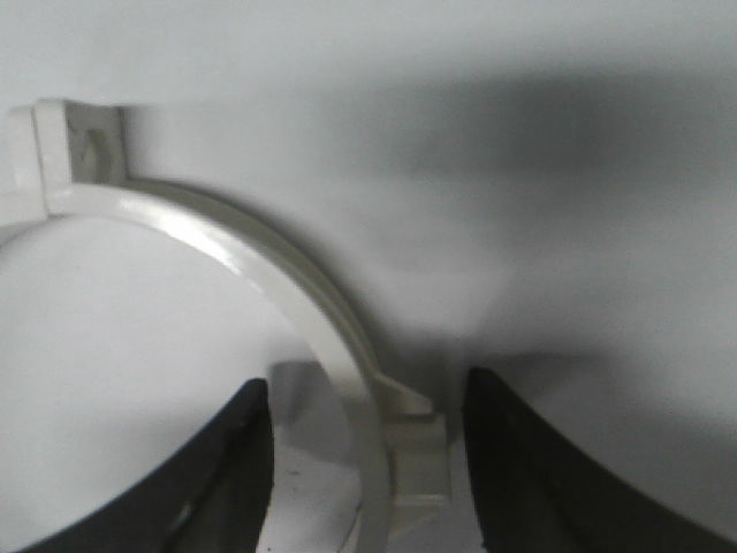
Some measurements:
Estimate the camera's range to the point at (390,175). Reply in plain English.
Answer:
The point at (390,175) sits 11.9 centimeters from the camera.
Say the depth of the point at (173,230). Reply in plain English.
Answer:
Along the camera's viewing axis, the point at (173,230) is 10.8 centimeters out.
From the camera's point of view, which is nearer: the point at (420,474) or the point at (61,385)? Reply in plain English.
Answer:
Between the point at (61,385) and the point at (420,474), the nearer to the camera turns out to be the point at (420,474).
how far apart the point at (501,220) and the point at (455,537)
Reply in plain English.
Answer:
Measured point to point, the point at (501,220) and the point at (455,537) are 7.3 centimeters apart.
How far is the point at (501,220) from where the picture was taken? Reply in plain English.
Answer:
The depth of the point at (501,220) is 11.9 centimeters.
